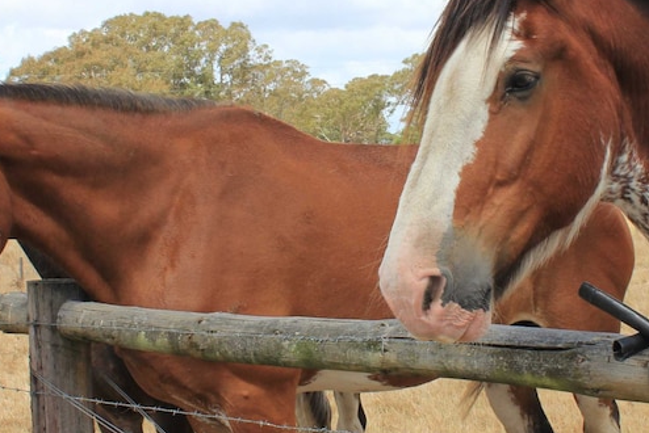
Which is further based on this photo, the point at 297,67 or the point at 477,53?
the point at 297,67

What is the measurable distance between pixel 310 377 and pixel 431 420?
3139mm

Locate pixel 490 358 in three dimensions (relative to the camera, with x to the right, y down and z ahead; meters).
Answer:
(0.40, 0.34, 2.13)

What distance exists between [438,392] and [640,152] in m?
5.90

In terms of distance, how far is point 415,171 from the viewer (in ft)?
6.93

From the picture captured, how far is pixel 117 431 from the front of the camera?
13.3 feet

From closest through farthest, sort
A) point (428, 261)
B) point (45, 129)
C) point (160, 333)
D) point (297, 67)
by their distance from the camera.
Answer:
point (428, 261), point (160, 333), point (45, 129), point (297, 67)

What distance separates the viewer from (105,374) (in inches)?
170

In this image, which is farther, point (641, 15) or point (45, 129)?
point (45, 129)

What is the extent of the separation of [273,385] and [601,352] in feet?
7.11

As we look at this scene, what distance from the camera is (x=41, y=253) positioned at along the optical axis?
4.38 metres

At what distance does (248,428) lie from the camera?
149 inches

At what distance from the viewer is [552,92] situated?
2.12 metres

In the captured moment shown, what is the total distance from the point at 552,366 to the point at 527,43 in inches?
29.7

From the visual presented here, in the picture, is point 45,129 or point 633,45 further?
point 45,129

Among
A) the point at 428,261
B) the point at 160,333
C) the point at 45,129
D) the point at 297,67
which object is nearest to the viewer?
the point at 428,261

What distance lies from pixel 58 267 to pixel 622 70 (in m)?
2.95

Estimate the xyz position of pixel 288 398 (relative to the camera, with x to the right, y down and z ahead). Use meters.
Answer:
(-0.15, 0.79, 3.92)

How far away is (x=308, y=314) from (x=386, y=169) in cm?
89

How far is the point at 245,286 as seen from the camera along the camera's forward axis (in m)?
4.06

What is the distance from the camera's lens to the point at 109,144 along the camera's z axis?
4.09 metres

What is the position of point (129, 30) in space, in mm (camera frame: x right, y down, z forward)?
(-9607, -9188, 45108)

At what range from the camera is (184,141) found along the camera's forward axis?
424cm
